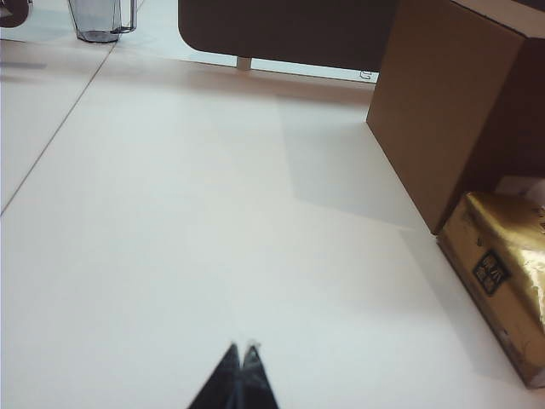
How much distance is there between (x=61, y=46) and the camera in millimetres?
577

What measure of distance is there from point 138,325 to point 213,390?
0.174 m

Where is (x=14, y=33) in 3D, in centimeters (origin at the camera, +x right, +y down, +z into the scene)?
(-40.7, -26.3, 59.0)

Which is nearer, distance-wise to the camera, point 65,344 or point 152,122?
point 65,344

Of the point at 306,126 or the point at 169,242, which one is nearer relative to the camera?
the point at 169,242

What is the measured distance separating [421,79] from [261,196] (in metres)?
0.197

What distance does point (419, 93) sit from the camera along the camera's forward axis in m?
0.389

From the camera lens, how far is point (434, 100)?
1.175 feet

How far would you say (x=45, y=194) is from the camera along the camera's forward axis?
1.029 feet

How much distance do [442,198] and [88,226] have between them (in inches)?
11.51

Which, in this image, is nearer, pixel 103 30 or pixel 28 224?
pixel 28 224

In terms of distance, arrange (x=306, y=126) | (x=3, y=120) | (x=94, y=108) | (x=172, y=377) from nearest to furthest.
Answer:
(x=172, y=377) → (x=3, y=120) → (x=94, y=108) → (x=306, y=126)

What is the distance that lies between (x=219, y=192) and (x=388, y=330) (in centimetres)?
18.5

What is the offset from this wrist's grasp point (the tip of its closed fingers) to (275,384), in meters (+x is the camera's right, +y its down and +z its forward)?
(0.007, 0.063, 0.124)

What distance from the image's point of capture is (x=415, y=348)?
0.253 meters

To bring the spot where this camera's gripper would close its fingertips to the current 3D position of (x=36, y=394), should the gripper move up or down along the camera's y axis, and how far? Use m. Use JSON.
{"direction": "down", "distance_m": 0.058}

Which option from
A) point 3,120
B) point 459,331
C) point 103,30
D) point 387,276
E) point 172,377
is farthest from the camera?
point 103,30

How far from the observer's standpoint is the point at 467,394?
0.233 meters

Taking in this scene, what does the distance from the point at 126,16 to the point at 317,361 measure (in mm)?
618

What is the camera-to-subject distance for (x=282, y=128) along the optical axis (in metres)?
0.478

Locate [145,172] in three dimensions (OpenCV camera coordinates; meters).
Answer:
(-0.125, -0.031, 0.360)

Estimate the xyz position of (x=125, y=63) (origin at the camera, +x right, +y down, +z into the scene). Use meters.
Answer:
(-0.224, -0.206, 0.564)

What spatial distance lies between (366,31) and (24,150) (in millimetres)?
489

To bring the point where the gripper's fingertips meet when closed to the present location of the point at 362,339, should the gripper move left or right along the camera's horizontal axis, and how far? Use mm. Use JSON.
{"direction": "right", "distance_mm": 63}

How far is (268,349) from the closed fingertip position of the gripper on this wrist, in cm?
14.9

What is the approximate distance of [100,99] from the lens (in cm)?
46.2

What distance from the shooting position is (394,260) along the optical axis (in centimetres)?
31.8
